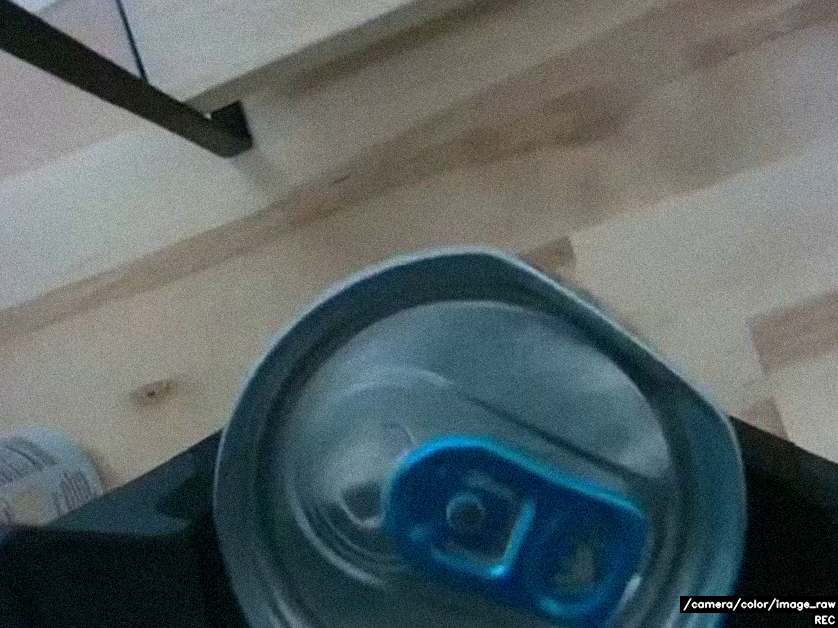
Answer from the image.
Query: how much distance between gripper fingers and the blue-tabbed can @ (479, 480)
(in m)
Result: Close to 0.047m.
